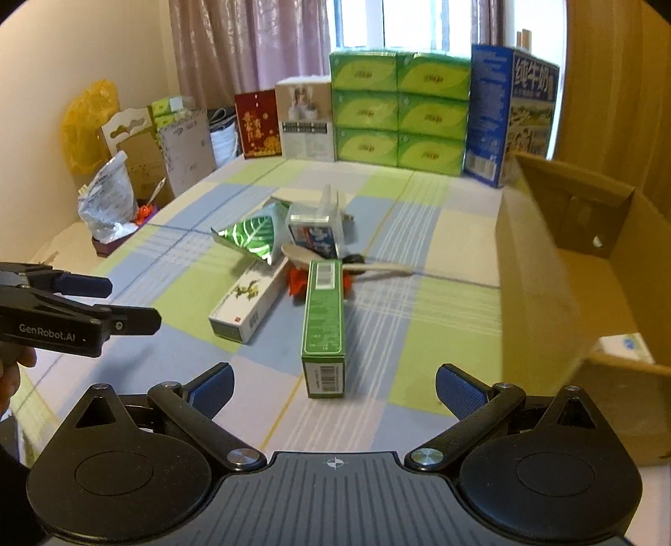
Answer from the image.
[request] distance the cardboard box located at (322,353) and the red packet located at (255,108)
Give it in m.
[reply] 0.611 meters.
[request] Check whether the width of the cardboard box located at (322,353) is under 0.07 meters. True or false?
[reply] True.
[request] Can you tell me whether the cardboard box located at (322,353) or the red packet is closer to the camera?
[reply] The cardboard box.
